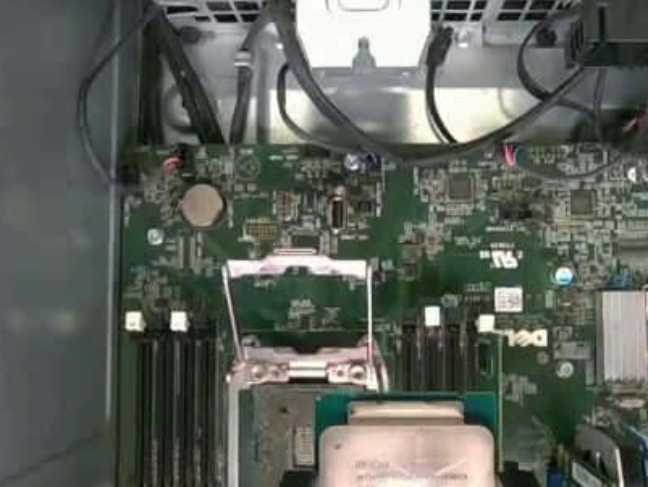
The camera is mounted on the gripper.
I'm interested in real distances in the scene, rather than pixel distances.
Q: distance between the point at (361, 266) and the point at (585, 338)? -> 11.1 centimeters
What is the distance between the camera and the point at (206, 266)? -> 31.2 centimeters
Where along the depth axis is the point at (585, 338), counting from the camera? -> 29.3 centimeters
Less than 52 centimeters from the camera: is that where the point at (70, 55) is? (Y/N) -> Y
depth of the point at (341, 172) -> 31.0 centimeters
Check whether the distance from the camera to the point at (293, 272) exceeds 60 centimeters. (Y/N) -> N
